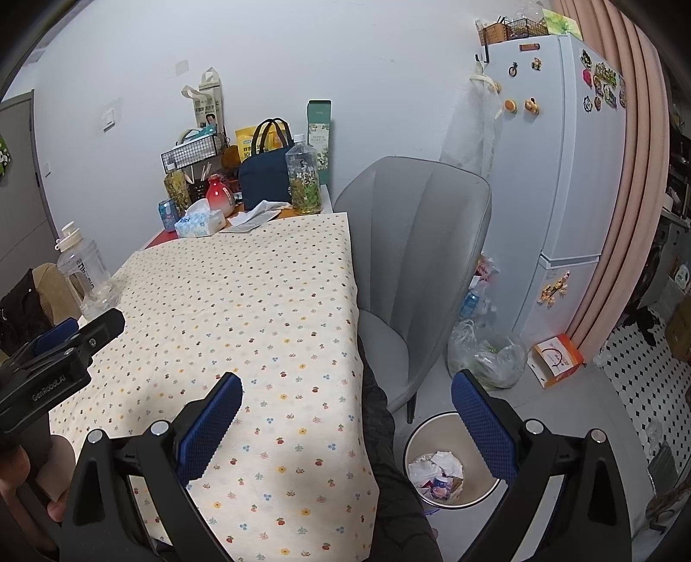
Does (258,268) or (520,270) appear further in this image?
(520,270)

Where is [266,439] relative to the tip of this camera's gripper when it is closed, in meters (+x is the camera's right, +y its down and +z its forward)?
(-0.082, 0.111, 0.109)

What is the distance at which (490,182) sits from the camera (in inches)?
38.58

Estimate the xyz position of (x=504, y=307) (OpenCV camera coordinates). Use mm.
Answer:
(732, 48, 1066)

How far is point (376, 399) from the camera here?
464 millimetres

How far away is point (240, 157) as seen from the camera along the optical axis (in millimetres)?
826

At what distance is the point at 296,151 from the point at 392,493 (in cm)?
75.8

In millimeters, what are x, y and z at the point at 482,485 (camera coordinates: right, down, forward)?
(335, 462, 462)

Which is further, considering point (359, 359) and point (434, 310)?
point (434, 310)

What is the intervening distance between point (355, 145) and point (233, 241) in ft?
2.263

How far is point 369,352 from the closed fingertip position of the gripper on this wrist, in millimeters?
581

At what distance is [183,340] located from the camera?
35.4 cm

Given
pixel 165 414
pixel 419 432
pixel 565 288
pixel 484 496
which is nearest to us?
pixel 165 414

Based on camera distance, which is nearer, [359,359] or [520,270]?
[359,359]

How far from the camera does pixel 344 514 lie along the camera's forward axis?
17.6 centimetres

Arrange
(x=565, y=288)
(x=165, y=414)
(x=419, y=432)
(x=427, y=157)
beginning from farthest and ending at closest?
(x=427, y=157) → (x=565, y=288) → (x=419, y=432) → (x=165, y=414)

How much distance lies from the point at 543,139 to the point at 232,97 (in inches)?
46.79

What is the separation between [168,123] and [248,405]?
119.6 centimetres

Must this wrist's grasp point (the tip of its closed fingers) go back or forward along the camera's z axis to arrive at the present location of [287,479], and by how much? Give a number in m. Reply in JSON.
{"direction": "forward", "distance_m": 0.074}

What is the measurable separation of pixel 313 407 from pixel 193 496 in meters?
0.170

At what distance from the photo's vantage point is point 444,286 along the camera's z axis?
496mm

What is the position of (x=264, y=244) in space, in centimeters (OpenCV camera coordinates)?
(-18.5, -11.8, 57.9)

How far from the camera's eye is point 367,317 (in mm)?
804

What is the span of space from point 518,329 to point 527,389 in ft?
0.973

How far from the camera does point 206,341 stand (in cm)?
35.3

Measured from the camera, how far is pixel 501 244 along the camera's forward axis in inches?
40.35

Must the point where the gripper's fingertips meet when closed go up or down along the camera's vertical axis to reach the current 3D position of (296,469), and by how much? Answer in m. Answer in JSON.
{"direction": "down", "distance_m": 0.129}
